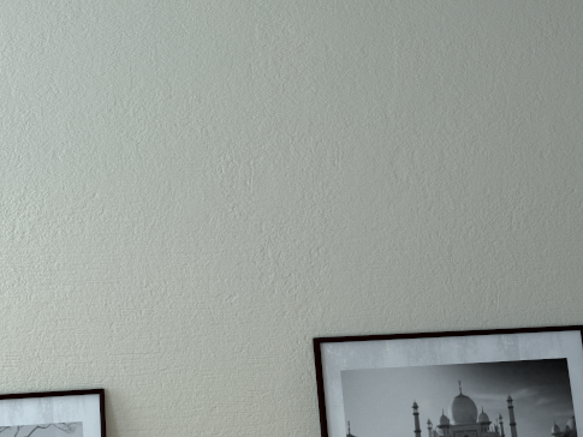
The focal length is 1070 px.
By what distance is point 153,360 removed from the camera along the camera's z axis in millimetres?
4013

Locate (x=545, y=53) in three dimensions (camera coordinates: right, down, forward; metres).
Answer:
(1.08, -0.70, 4.54)

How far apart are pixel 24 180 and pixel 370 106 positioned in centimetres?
139

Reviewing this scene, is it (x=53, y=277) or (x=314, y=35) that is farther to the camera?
(x=314, y=35)

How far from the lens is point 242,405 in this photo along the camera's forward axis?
4.08m

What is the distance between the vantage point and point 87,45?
13.3 ft

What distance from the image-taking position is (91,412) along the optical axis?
391 cm

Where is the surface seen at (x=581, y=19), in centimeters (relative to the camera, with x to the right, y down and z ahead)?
(124, -85, 459)

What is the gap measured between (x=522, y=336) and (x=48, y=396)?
1911 mm

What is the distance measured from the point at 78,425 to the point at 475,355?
1594 mm

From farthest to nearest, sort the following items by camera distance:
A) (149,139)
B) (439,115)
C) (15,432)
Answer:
(439,115), (149,139), (15,432)

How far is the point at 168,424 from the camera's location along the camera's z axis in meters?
4.00

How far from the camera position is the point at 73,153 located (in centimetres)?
401

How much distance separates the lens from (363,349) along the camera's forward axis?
13.8 ft

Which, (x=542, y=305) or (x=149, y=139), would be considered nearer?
(x=149, y=139)

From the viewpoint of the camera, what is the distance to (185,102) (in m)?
4.13

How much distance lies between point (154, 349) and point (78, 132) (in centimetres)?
86

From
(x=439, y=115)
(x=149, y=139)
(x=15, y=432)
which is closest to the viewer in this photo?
(x=15, y=432)

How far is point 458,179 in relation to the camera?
439 cm

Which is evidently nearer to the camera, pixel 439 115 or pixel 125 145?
pixel 125 145

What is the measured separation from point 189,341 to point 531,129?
1.69 metres

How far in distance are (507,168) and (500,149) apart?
9 cm

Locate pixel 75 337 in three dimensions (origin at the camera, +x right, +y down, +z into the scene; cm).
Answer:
(-80, 44, 395)
